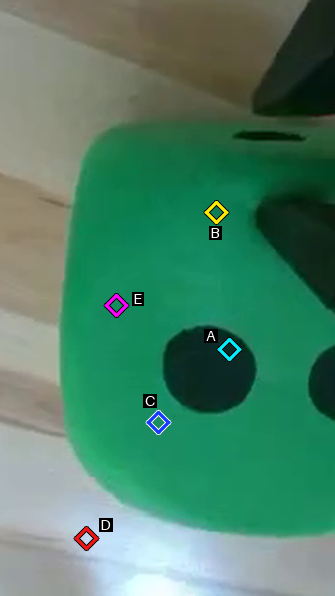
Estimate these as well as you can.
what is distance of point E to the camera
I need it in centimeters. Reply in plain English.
Looks like 11.7 cm.
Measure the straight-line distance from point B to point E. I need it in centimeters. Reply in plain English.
About 2.6 cm apart.
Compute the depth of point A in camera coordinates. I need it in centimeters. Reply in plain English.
I'd say 11.8 cm.
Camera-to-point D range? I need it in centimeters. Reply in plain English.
About 25.6 cm from the camera.
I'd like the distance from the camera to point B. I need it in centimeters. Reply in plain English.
About 11.0 cm.
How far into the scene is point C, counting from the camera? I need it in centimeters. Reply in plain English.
Looks like 12.4 cm.
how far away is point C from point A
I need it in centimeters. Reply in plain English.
Roughly 2.1 cm in a straight line.
